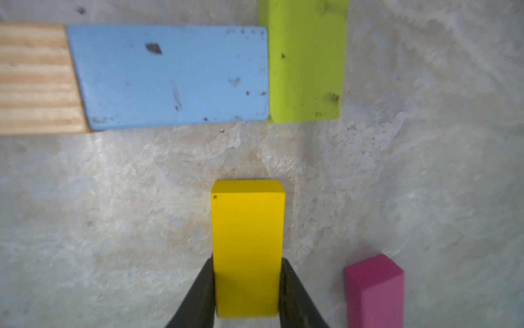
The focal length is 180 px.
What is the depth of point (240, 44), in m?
0.064
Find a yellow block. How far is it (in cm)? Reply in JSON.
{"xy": [248, 227], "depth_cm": 7.8}
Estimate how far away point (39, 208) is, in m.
0.076
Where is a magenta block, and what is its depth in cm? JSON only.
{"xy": [374, 292], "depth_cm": 10.3}
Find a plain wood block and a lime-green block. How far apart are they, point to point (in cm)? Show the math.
Plain wood block: pixel (37, 80), depth ≈ 5.6 cm
Lime-green block: pixel (306, 60), depth ≈ 6.9 cm
Gap across the image ≈ 8.8 cm
Depth gap = 6.9 − 5.6 = 1.3 cm
Straight-line distance = √(gap across the image² + depth gap²) = √(8.8² + 1.3²) = 8.9 cm
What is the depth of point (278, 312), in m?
0.088
